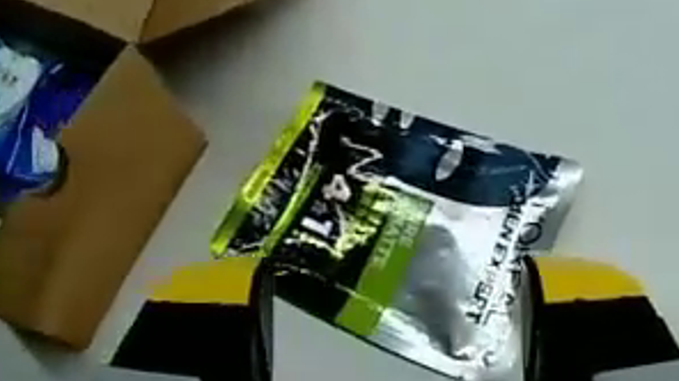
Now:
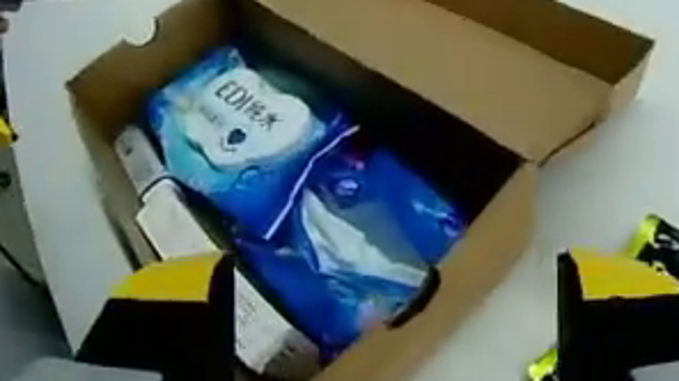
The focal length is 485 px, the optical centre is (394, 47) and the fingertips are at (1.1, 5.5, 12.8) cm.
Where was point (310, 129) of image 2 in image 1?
[36, 77]
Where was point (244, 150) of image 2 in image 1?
out of view
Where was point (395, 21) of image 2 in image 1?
out of view
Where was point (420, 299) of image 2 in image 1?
[61, 173]
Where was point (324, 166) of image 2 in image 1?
[43, 103]
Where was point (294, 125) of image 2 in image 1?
[28, 78]
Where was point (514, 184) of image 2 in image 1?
[120, 66]
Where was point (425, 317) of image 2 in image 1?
[76, 188]
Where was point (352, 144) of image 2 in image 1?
[60, 79]
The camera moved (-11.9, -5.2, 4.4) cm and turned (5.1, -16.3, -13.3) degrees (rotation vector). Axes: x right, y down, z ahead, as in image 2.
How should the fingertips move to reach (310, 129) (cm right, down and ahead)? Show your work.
In image 1: (36, 77)
Lens distortion: too large to triangulate
Estimated depth ≈ 29.9 cm
Right of the camera = (x - centre x) × depth / focal length = (310 - 394) × 29.9 / 485 = -5.2 cm
Down from the camera = (y - centre y) × depth / focal length = (129 - 47) × 29.9 / 485 = 5.1 cm
Offset = (right, down, depth) - fingertips = (-5.2, 5.1, 29.9) - (1.1, 5.5, 12.8) = (-6.3, -0.4, 17.1) cm
If I closed now, would that point be between the fingertips? no
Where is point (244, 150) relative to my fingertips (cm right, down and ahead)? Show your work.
In image 1: out of view, so can't triangulate
Estimated depth ≈ 29.5 cm
Right of the camera ≈ -9.6 cm
Down from the camera ≈ 6.6 cm
Offset = (right, down, depth) - fingertips = (-9.6, 6.6, 29.5) - (1.1, 5.5, 12.8) = (-10.7, 1.1, 16.7) cm
If I closed now, would that point be between the fingertips? no
